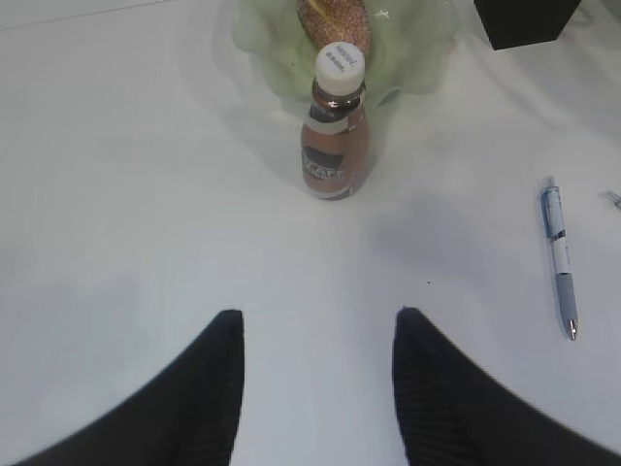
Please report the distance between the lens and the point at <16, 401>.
about 0.389 m

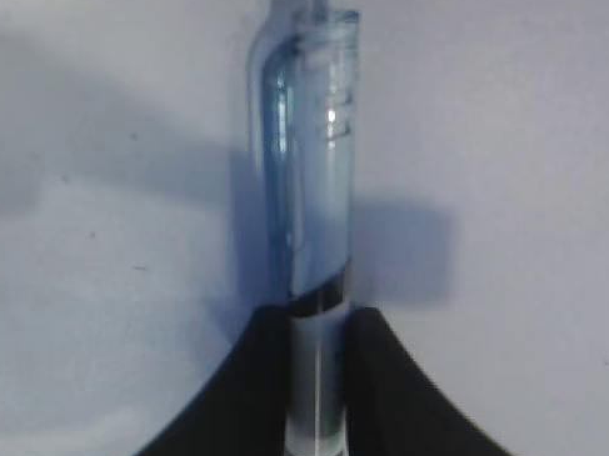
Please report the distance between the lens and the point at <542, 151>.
about 0.107 m

